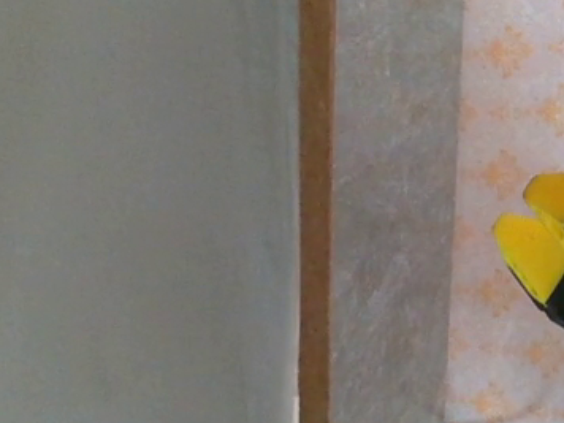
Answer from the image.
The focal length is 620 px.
Question: How far into the scene is the surface at 412,32, counting from the camera (mm)? Tell me briefly.
Answer: Roughly 527 millimeters.

Question: How big is the depth gap between the surface at 539,335 and the surface at 167,133 (mm)? Tell me briefly.
Answer: About 456 millimeters further away.

Question: Quick one: depth of the surface at 118,181 (mm)? Tell me briefly.
Answer: Somewhere near 241 millimeters.

